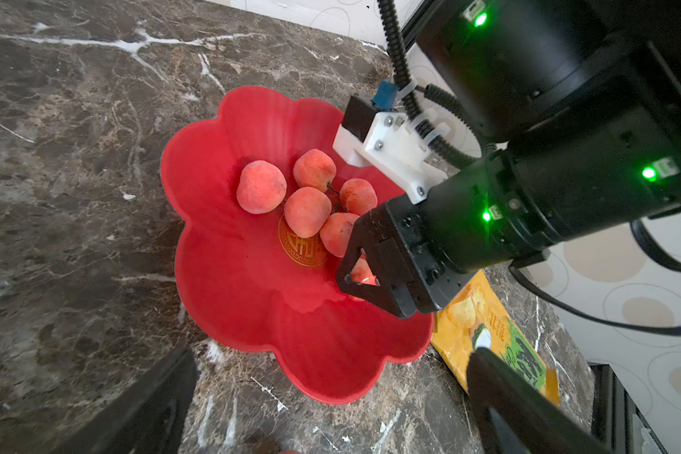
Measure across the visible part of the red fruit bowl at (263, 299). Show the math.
Real size ≈ 21.2 cm
Opposite edges: (196, 122), (382, 367)
Size in pixels = √((382 − 196)² + (367 − 122)²) = 308 px
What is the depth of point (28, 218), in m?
0.169
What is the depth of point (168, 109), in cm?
25.5
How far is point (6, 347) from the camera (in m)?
0.142
